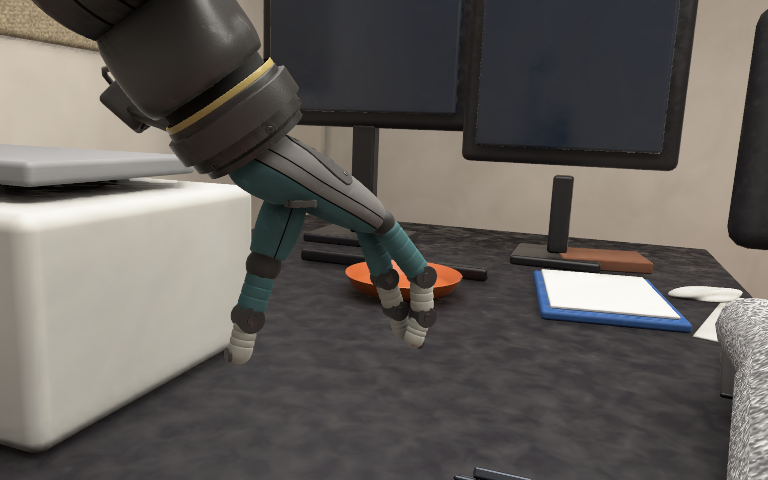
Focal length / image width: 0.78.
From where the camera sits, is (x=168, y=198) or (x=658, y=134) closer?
(x=168, y=198)

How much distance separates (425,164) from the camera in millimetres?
3793

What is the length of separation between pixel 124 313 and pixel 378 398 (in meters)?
0.368

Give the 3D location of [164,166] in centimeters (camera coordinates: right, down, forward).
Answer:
(-34.0, -11.4, 92.9)

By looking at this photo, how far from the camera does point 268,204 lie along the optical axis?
31.3 cm

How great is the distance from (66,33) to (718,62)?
307.2cm

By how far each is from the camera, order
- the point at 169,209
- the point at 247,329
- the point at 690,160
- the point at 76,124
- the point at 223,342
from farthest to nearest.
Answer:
the point at 690,160 → the point at 76,124 → the point at 223,342 → the point at 169,209 → the point at 247,329

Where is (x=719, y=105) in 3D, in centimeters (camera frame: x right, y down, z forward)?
(179.1, -71.8, 320.5)

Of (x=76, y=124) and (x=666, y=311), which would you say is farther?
(x=76, y=124)

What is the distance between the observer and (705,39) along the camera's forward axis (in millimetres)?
3179

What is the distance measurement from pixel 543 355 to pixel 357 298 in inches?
18.60

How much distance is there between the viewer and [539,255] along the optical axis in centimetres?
181.7

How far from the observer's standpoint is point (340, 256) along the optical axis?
168.5 centimetres

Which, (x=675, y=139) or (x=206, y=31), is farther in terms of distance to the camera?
(x=675, y=139)

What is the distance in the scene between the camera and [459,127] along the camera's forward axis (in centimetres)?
190.3

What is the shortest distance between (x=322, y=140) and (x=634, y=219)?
1.989 meters

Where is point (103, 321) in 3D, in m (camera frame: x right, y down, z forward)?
(-0.349, 0.102, 0.748)

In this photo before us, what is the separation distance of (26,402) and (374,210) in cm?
56.4

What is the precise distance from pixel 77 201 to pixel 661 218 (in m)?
3.275

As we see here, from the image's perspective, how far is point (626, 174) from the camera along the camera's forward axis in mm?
3411

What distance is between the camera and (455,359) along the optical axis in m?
1.035

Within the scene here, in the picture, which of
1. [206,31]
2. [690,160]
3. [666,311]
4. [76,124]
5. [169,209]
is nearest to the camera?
[206,31]

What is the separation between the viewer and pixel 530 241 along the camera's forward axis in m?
2.228
